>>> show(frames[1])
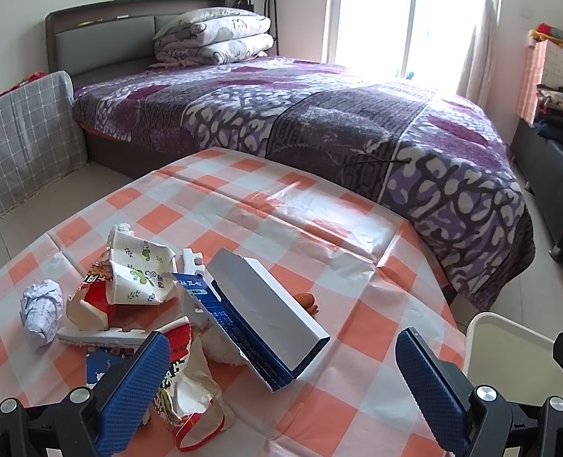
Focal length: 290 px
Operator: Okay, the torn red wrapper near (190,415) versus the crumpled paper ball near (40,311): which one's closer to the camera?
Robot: torn red wrapper
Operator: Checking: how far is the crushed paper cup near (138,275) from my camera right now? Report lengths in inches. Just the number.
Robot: 11.2
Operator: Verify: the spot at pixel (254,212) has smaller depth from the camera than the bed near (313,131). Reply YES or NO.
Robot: YES
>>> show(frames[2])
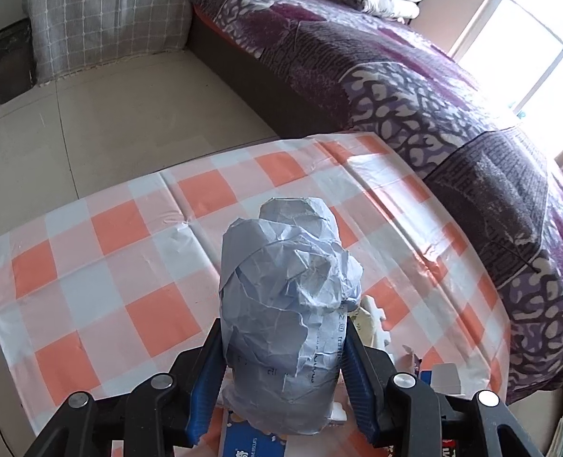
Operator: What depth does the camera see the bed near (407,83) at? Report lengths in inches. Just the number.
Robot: 23.1
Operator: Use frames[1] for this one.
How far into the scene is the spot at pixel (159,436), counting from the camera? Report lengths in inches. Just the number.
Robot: 7.4
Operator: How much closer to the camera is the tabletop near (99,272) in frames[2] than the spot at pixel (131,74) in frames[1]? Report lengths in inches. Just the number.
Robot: 48.7
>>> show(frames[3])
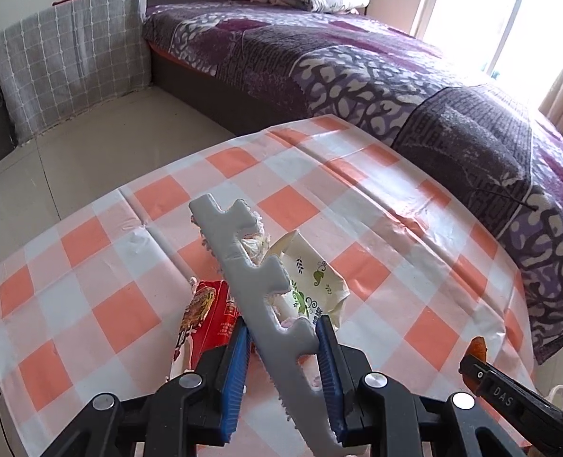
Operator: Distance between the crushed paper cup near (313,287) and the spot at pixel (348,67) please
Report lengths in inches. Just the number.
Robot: 20.6
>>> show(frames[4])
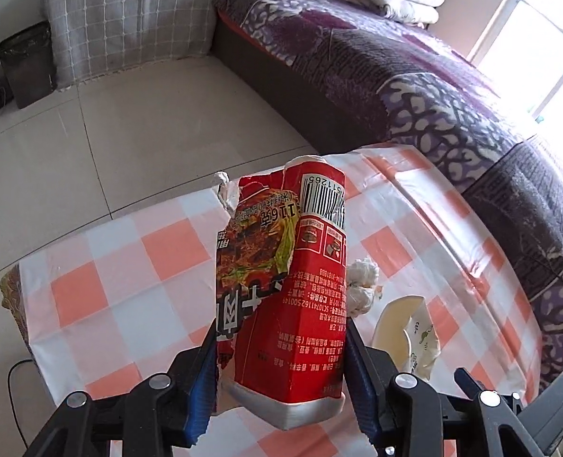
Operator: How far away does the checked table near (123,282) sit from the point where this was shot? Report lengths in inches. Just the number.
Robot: 9.8
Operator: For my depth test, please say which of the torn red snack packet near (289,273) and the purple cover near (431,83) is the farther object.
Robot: purple cover
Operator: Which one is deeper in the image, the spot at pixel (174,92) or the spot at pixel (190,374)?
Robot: spot at pixel (174,92)
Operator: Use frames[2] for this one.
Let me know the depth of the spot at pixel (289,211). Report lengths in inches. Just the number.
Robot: 4.7
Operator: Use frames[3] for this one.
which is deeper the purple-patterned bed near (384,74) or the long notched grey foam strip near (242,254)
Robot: purple-patterned bed
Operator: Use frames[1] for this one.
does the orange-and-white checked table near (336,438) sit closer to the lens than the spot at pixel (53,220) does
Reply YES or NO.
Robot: YES
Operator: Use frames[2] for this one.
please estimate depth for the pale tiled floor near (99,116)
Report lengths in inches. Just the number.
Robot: 29.0
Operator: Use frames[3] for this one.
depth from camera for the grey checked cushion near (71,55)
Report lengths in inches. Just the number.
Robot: 30.4
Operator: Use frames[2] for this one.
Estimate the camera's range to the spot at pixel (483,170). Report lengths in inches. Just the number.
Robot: 18.6
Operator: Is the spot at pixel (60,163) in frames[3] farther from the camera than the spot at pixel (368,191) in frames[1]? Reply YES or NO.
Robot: YES
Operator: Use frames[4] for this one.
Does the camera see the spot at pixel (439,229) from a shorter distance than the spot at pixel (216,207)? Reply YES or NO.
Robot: NO
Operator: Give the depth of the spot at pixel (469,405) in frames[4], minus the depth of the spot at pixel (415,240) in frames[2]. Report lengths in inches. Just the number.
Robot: -13.2
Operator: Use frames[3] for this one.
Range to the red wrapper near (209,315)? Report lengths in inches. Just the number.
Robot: 8.6
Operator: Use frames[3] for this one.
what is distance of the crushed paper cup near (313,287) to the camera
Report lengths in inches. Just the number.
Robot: 9.9
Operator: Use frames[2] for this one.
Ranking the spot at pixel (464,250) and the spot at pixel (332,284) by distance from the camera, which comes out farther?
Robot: spot at pixel (464,250)
